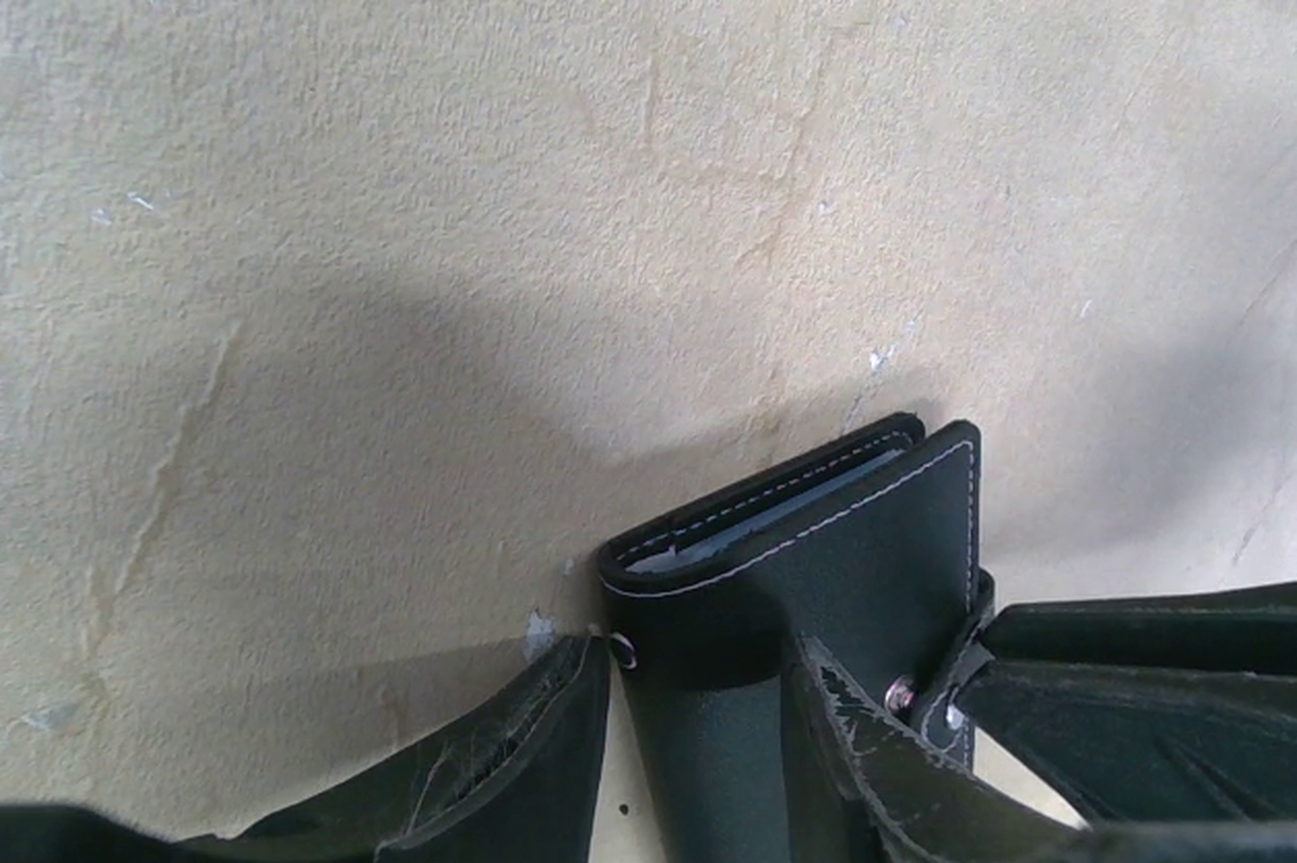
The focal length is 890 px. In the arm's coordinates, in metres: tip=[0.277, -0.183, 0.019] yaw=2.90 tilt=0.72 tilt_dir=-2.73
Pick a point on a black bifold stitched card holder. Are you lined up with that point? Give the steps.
Black bifold stitched card holder: pixel (823, 552)
Where the gripper would land if it went straight down: (689, 654)
Gap right in the image ≈ 0.024 m
Gap up in the image ≈ 0.014 m
Image right, in the arm's axes = (cos(yaw), sin(yaw)) = (cos(2.90), sin(2.90)) = (-0.971, 0.239)
Image up, in the arm's axes = (-sin(yaw), cos(yaw)) = (-0.239, -0.971)
Move = gap right × image right + gap up × image up = 0.024 × (-0.971, 0.239) + 0.014 × (-0.239, -0.971) = (-0.027, -0.008) m
New position = tip + move = (0.277, -0.183) + (-0.027, -0.008) = (0.250, -0.191) m
Length of the move = √((-0.027)² + (-0.008)²) = 0.028 m
Lined up (within 0.02 m)? 0.028 ≥ 0.02, so no
